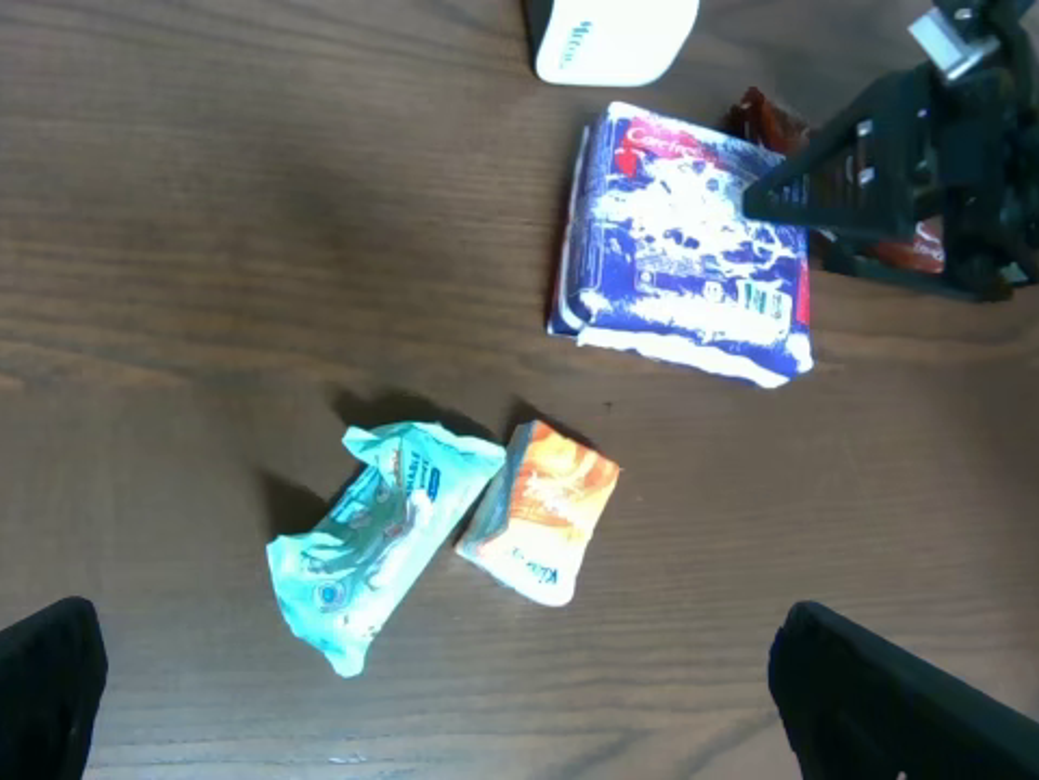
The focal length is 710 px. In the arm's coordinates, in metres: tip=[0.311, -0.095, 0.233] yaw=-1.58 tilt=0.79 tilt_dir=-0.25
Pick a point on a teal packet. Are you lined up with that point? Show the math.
Teal packet: pixel (345, 566)
Going straight down, the gripper lands at: (313, 618)
Offset right in the image ≈ 0.012 m
Offset up in the image ≈ 0.021 m
Image right, in the arm's axes = (cos(yaw), sin(yaw)) = (cos(-1.58), sin(-1.58)) = (-0.009, -1.000)
Image up, in the arm's axes = (-sin(yaw), cos(yaw)) = (1.000, -0.009)
Move = offset right × image right + offset up × image up = 0.012 × (-0.009, -1.000) + 0.021 × (1.000, -0.009) = (0.021, -0.012) m
Goal = tip + move = (0.311, -0.095) + (0.021, -0.012) = (0.332, -0.107) m
Distance to move = √(0.021² + (-0.012)²) = 0.024 m
Lined up (within 0.02 m)? 0.024 ≥ 0.02, so no
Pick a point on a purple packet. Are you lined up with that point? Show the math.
Purple packet: pixel (680, 274)
Going straight down, the gripper lands at: (313, 618)
Offset right in the image ≈ 0.166 m
Offset up in the image ≈ 0.160 m
Image right, in the arm's axes = (cos(yaw), sin(yaw)) = (cos(-1.58), sin(-1.58)) = (-0.009, -1.000)
Image up, in the arm's axes = (-sin(yaw), cos(yaw)) = (1.000, -0.009)
Move = offset right × image right + offset up × image up = 0.166 × (-0.009, -1.000) + 0.160 × (1.000, -0.009) = (0.159, -0.167) m
Goal = tip + move = (0.311, -0.095) + (0.159, -0.167) = (0.470, -0.262) m
Distance to move = √(0.159² + (-0.167)²) = 0.231 m
Lined up (within 0.02 m)? 0.231 ≥ 0.02, so no
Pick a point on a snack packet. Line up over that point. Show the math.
Snack packet: pixel (527, 538)
Going straight down, the gripper lands at: (313, 618)
Offset right in the image ≈ 0.094 m
Offset up in the image ≈ 0.035 m
Image right, in the arm's axes = (cos(yaw), sin(yaw)) = (cos(-1.58), sin(-1.58)) = (-0.009, -1.000)
Image up, in the arm's axes = (-sin(yaw), cos(yaw)) = (1.000, -0.009)
Move = offset right × image right + offset up × image up = 0.094 × (-0.009, -1.000) + 0.035 × (1.000, -0.009) = (0.034, -0.094) m
Goal = tip + move = (0.311, -0.095) + (0.034, -0.094) = (0.345, -0.189) m
Distance to move = √(0.034² + (-0.094)²) = 0.100 m
Lined up already (within 0.02 m)? 0.100 ≥ 0.02, so no
